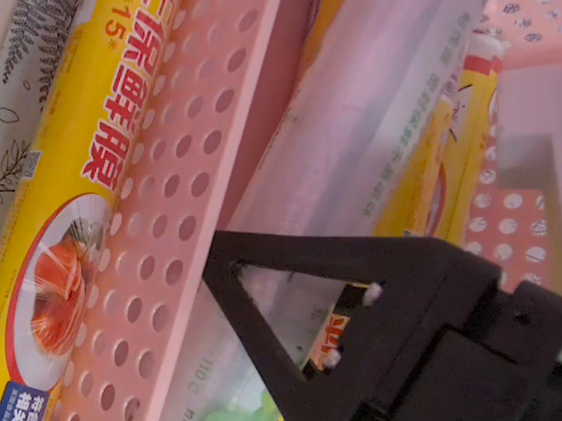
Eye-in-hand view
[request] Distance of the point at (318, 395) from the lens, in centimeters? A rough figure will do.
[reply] 17
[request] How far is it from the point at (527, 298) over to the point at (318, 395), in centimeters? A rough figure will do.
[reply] 6
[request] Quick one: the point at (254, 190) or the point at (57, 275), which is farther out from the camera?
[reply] point at (254, 190)
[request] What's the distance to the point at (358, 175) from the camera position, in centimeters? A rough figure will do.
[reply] 22
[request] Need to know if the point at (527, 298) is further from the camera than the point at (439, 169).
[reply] No
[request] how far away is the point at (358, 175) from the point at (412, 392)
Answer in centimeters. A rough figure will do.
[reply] 8
